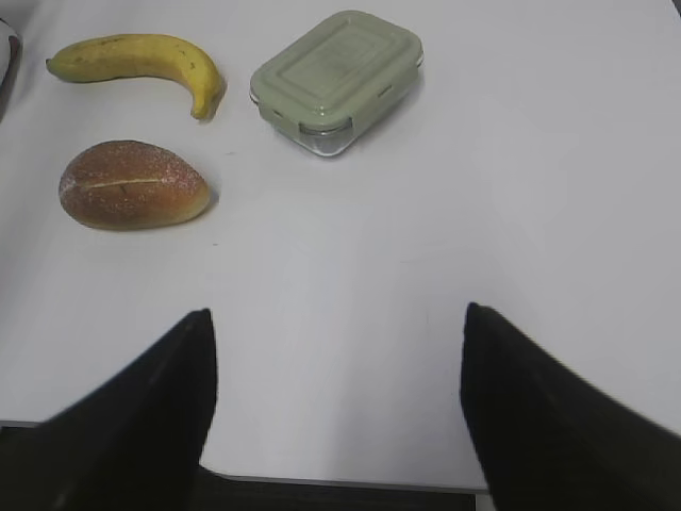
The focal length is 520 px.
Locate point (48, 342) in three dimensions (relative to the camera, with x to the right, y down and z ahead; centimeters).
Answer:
(-20.9, 7.5, 37.4)

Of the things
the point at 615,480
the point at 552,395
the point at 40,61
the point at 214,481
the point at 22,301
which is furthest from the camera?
the point at 40,61

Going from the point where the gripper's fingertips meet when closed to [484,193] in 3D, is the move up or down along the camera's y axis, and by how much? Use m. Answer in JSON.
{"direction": "up", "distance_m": 0.060}

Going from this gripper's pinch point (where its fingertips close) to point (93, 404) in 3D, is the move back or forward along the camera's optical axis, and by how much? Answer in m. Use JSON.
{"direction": "back", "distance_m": 0.041}

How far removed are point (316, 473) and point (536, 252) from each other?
216mm

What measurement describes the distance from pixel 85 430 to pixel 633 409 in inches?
13.03

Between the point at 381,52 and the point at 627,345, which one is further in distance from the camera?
the point at 381,52

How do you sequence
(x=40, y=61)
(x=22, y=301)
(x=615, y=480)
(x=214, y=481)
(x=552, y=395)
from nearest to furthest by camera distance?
(x=615, y=480), (x=552, y=395), (x=214, y=481), (x=22, y=301), (x=40, y=61)

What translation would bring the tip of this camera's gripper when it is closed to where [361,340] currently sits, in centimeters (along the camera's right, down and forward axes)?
(1.4, 4.5, 23.5)

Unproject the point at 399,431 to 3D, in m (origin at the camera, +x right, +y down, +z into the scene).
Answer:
(0.034, 0.119, 0.320)

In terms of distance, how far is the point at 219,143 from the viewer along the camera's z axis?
476 millimetres

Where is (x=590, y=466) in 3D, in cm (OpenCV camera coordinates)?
(3.1, 2.9, 6.5)

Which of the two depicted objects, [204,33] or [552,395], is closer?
[552,395]

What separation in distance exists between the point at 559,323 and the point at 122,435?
0.331 meters

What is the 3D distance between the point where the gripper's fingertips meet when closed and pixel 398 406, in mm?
226

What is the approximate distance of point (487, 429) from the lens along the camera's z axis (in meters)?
0.104

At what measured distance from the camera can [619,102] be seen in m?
0.466

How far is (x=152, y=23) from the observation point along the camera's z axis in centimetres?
59.5

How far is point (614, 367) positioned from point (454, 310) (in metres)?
0.103

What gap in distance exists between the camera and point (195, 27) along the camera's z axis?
0.586 meters

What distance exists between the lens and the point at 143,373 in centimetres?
8.9

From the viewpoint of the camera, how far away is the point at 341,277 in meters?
0.385

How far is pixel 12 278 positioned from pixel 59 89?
0.746ft

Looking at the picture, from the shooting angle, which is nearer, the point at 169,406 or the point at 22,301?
the point at 169,406

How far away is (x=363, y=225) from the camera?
411 millimetres

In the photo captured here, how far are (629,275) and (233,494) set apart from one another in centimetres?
29.8

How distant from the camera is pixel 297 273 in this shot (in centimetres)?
39.0
